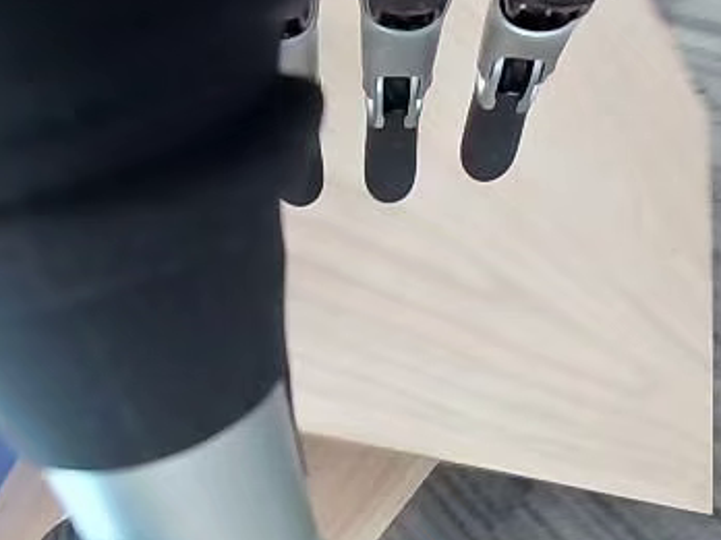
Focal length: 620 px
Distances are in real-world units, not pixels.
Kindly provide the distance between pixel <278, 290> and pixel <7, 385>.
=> 3.3 cm
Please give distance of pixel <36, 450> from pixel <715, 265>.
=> 77.1 cm
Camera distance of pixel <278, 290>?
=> 8.1 cm
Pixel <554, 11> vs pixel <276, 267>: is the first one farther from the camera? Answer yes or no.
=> Yes
